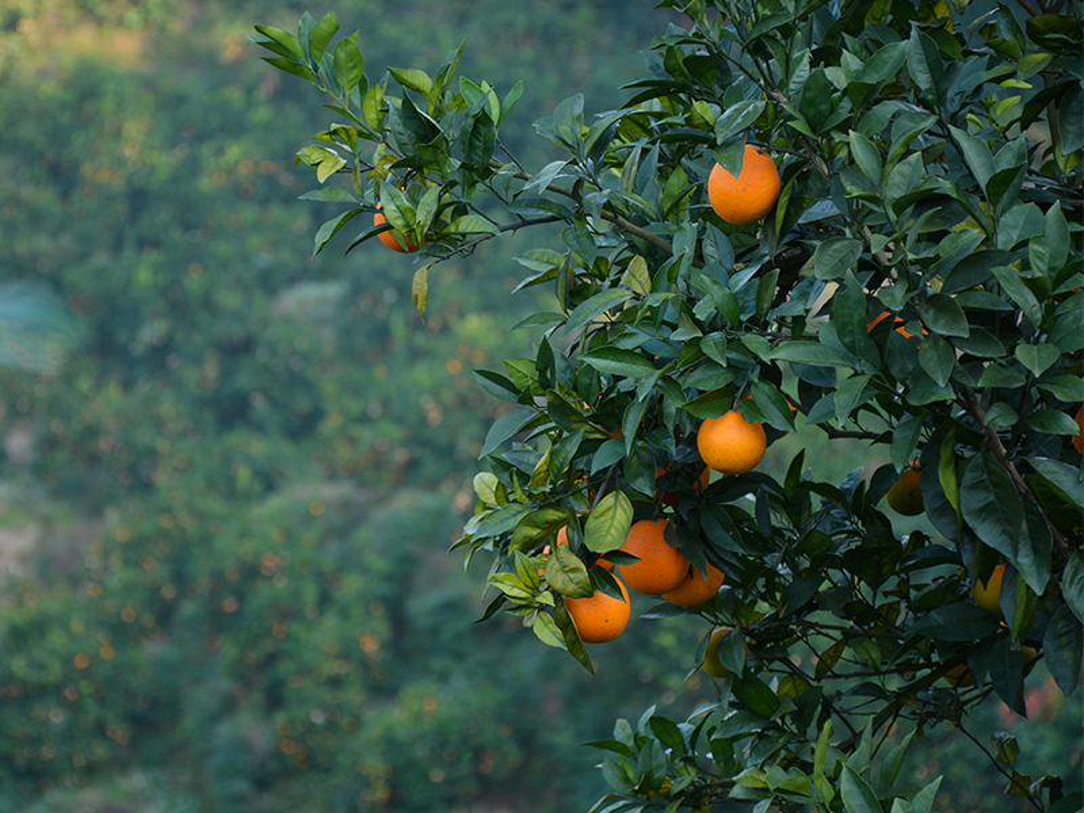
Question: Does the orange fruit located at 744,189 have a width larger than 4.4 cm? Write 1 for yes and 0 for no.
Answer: 1

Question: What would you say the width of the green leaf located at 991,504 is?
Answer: 5 cm

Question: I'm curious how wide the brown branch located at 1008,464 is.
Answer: 1 cm

